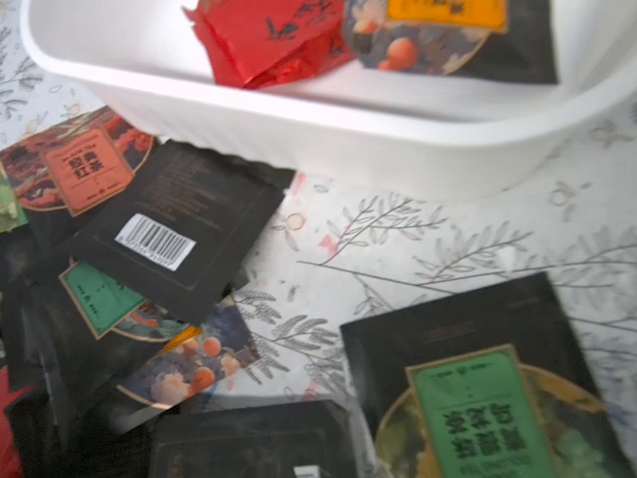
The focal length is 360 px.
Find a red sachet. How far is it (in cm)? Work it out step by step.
Position in the image: (267, 17)
Edges: (193, 29), (342, 16)
Span in the image = √((342 - 193)² + (29 - 16)²) = 150 px
Actual span ≈ 6.9 cm
Distance = focal length × actual span / span in the image = 360 × 6.9 / 150 = 16.6 cm
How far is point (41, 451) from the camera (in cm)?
15.8
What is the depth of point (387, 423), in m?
0.136
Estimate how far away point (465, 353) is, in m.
0.134
